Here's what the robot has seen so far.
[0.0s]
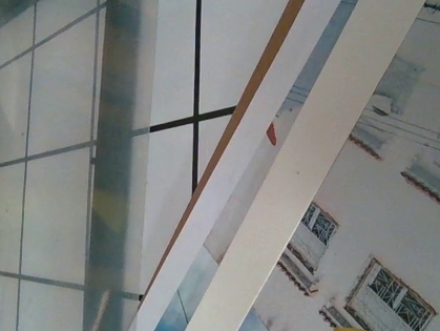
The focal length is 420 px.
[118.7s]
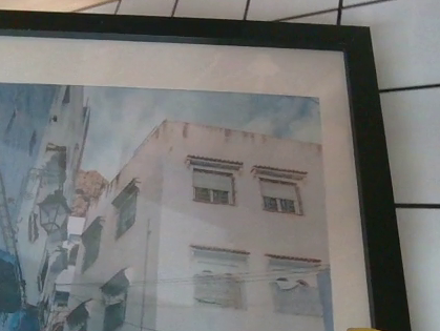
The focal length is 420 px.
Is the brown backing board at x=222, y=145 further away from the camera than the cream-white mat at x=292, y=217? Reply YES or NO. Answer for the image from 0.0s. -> YES
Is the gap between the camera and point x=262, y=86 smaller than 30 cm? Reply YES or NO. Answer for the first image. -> YES
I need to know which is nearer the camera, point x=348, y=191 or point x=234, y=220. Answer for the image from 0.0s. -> Point x=348, y=191
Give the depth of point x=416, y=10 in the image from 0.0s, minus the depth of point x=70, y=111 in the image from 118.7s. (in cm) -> -13.0 cm
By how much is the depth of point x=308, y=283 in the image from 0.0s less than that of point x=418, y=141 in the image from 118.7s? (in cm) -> 13.8 cm
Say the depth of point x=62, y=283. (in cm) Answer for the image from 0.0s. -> 29.1 cm
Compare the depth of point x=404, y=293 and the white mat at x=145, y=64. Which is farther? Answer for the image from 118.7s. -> The white mat at x=145, y=64
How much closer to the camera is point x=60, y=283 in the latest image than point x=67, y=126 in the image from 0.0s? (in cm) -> 7.6 cm
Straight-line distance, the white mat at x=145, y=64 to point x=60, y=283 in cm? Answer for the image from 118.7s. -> 16.6 cm
